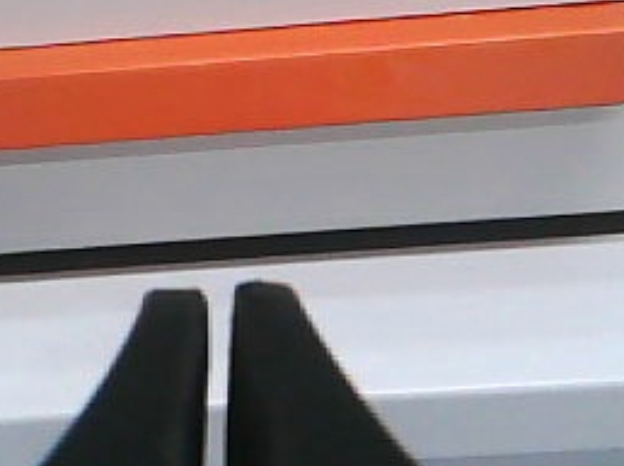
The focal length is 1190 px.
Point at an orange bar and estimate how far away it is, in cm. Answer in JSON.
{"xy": [584, 54], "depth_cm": 31.5}
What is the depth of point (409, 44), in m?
0.317
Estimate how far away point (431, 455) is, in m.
0.307
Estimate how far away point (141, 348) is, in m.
0.104
